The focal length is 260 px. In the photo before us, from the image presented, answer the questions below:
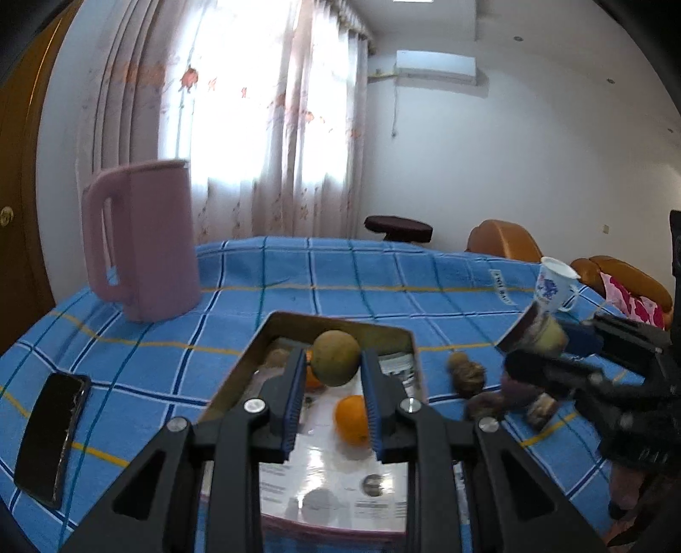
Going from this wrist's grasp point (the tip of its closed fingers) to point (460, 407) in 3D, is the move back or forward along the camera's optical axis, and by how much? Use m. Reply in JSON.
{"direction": "forward", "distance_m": 0.081}

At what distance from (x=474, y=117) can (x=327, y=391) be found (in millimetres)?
2768

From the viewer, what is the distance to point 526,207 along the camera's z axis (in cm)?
194.9

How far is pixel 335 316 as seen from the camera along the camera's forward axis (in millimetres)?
357

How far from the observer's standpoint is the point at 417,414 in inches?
2.84

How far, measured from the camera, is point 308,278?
425 mm

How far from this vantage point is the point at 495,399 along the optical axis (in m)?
0.182

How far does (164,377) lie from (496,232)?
1.704 metres

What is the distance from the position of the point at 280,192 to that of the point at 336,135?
973mm

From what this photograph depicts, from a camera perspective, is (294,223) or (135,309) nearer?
(135,309)

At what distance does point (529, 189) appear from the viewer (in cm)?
187.1

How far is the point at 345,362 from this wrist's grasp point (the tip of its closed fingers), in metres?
0.020

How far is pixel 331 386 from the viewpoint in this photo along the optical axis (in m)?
0.118

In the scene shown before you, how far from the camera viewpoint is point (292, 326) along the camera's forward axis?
0.275m

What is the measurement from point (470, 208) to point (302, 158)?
5.568 ft

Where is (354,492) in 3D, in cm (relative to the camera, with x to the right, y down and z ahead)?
(1.5, 13.8, 13.9)

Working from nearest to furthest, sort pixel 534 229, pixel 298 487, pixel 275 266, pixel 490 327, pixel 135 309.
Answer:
1. pixel 298 487
2. pixel 135 309
3. pixel 490 327
4. pixel 275 266
5. pixel 534 229

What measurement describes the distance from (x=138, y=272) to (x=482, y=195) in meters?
2.673

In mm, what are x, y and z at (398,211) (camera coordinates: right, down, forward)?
(669, -809, 2508)

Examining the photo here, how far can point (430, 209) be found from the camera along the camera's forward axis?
237.7cm

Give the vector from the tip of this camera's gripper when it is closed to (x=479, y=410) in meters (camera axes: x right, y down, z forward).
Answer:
(0.128, 0.070, 0.054)

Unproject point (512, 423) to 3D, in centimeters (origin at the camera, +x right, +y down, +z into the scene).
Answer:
(17.6, 13.0, 18.5)

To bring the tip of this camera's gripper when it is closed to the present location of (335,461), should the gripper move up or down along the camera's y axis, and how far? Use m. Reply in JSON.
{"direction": "down", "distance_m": 0.091}

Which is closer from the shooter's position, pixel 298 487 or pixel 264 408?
pixel 264 408

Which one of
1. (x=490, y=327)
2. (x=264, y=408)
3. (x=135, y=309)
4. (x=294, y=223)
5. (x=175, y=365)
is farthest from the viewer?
(x=294, y=223)

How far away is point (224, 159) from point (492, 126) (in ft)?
7.887

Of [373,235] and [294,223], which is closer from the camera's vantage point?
[294,223]
